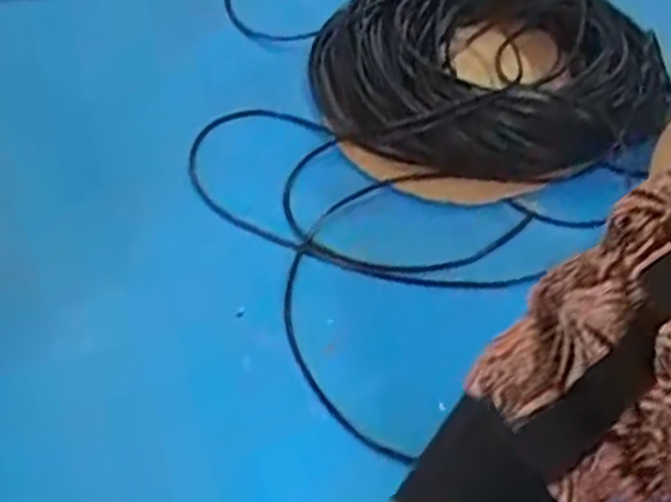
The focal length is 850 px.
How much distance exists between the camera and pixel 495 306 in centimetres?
136.7

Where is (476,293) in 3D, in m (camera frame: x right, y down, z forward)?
(0.221, 0.066, 1.363)

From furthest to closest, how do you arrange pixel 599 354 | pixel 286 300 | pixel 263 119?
1. pixel 263 119
2. pixel 286 300
3. pixel 599 354

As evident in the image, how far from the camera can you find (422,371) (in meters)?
1.338

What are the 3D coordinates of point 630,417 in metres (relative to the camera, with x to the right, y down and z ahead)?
(0.129, 0.073, 0.386)

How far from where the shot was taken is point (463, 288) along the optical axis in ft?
4.470

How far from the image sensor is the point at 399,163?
1407 mm

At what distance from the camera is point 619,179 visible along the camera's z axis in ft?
4.578

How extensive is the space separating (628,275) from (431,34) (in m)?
1.246

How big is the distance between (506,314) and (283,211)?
0.389 m

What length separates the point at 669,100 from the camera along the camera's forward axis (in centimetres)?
145.4

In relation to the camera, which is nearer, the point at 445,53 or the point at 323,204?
the point at 323,204

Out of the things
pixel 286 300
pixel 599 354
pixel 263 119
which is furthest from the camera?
pixel 263 119

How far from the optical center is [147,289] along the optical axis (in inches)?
51.46

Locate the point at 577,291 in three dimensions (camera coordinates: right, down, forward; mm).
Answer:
(112, 19, 404)

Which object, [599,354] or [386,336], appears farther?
[386,336]

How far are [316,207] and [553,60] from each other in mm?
509

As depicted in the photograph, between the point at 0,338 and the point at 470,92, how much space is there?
866mm

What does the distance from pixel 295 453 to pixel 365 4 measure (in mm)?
836

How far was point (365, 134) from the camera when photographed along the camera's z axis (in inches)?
56.50

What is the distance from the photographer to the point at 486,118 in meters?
1.338

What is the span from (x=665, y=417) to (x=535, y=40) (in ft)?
4.142

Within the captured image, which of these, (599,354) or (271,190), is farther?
(271,190)
